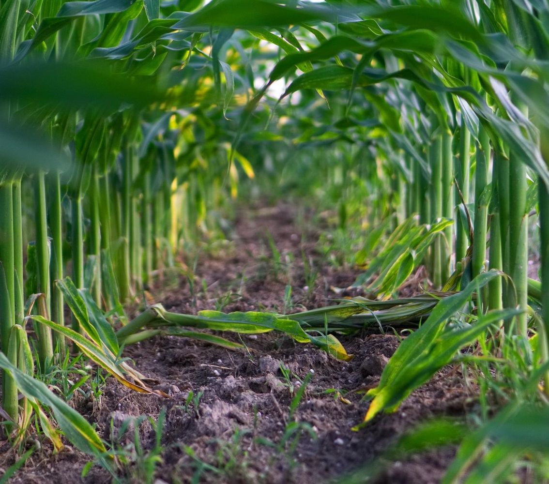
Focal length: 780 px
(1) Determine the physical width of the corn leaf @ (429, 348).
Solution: 56 mm
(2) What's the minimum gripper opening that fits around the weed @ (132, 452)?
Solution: 76 mm
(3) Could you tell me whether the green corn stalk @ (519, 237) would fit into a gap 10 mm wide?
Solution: Nope
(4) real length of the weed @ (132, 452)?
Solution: 134 mm
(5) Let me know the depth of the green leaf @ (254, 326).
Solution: 1245 mm
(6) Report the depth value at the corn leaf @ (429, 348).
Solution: 1009 mm
